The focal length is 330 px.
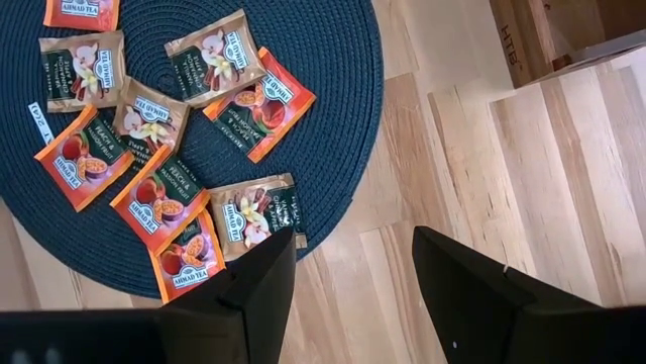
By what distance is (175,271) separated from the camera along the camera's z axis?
0.287m

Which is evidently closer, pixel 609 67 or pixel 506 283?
pixel 506 283

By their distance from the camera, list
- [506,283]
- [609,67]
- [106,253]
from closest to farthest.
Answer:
[506,283], [609,67], [106,253]

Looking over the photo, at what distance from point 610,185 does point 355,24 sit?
24.7cm

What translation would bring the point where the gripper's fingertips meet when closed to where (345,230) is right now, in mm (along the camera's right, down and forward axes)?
(4, 22, 172)

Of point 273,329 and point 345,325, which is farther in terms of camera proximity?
point 345,325

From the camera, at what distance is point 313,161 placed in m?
0.280

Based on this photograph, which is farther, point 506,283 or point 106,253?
point 106,253

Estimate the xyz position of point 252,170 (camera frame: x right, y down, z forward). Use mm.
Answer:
(-66, -11, 284)

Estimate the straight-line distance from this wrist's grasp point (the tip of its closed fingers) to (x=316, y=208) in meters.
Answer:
0.174

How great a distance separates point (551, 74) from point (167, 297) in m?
0.358

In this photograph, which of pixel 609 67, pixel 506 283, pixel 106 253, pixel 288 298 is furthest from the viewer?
pixel 106 253

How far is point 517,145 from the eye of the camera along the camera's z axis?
0.881ft

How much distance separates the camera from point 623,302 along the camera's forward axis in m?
0.267

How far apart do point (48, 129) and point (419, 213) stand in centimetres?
34.0

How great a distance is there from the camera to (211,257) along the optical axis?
285 millimetres

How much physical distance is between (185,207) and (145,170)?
0.049 metres

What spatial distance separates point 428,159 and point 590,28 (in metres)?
0.159

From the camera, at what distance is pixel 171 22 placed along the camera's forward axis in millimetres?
282

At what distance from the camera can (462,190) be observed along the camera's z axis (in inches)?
10.76

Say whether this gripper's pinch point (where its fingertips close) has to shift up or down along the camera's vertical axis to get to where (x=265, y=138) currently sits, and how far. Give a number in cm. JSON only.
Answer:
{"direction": "up", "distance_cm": 5.6}

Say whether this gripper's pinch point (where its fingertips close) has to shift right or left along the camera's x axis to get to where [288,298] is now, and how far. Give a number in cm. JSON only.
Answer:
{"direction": "left", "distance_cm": 2.2}

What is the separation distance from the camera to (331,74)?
0.905 feet

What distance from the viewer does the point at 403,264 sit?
0.279 m

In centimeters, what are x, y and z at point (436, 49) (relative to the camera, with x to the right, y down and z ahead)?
(8.9, -11.1, 27.0)

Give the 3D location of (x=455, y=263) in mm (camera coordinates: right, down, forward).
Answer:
(30, 19, 77)

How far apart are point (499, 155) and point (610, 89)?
0.332 ft
